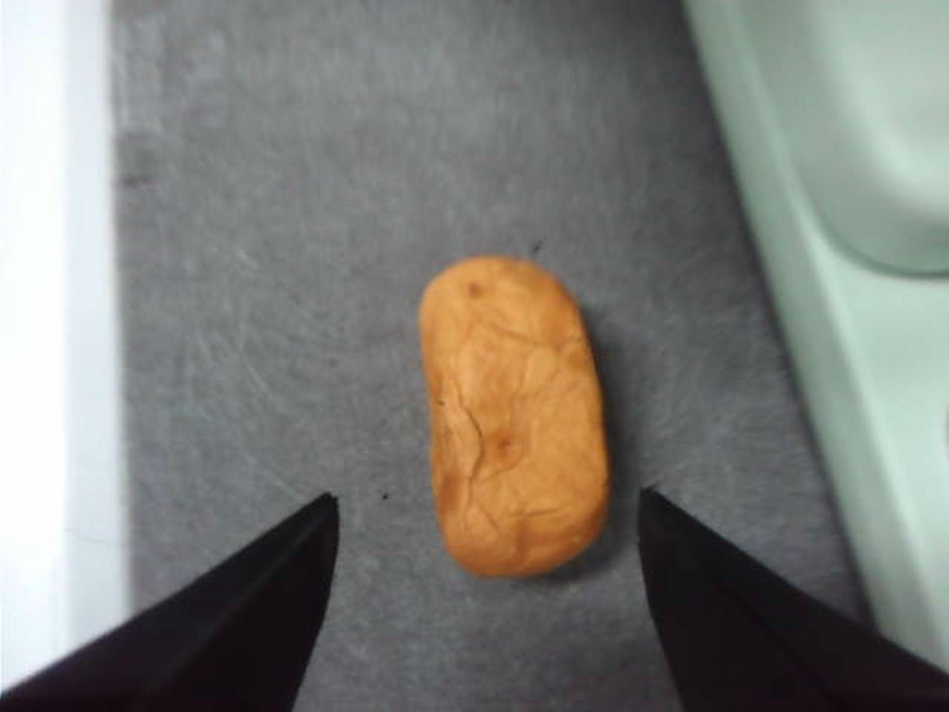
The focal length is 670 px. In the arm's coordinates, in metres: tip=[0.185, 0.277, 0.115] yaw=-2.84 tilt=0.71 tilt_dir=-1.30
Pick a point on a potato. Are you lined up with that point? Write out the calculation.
Potato: at (515, 420)
Going straight down, the gripper lands at: (483, 534)
Offset right in the image ≈ 0.008 m
Offset up in the image ≈ 0.028 m
Image right, in the arm's axes = (cos(yaw), sin(yaw)) = (cos(-2.84), sin(-2.84)) = (-0.955, -0.297)
Image up, in the arm's axes = (-sin(yaw), cos(yaw)) = (0.297, -0.955)
Move = offset right × image right + offset up × image up = 0.008 × (-0.955, -0.297) + 0.028 × (0.297, -0.955) = (0.001, -0.029) m
Goal = tip + move = (0.185, 0.277) + (0.001, -0.029) = (0.186, 0.248) m
Length of the move = √(0.001² + (-0.029)²) = 0.029 m
Lined up (within 0.02 m)? 0.029 ≥ 0.02, so no
